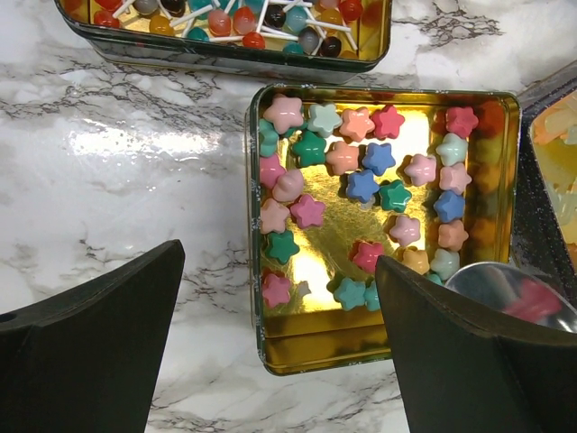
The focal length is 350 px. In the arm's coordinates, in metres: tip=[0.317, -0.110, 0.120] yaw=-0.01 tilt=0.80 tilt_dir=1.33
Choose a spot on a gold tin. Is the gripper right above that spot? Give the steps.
Gold tin: pixel (307, 334)
Where the gripper would land: (257, 243)
Gap right in the picture ~ 0.043 m
Gap up in the picture ~ -0.078 m
Picture right, in the arm's axes = (cos(yaw), sin(yaw)) = (cos(-0.01), sin(-0.01)) = (1.000, -0.010)
Picture up, in the arm's axes = (-sin(yaw), cos(yaw)) = (0.010, 1.000)
Move = gap right * picture right + gap up * picture up = 0.043 * (1.000, -0.010) + (-0.078) * (0.010, 1.000) = (0.042, -0.078) m
Target = tip + move = (0.317, -0.110) + (0.042, -0.078) = (0.359, -0.188) m
Distance to move = sqrt(0.042**2 + (-0.078)**2) = 0.089 m
Lined up (within 0.02 m)? 0.089 >= 0.02, so no
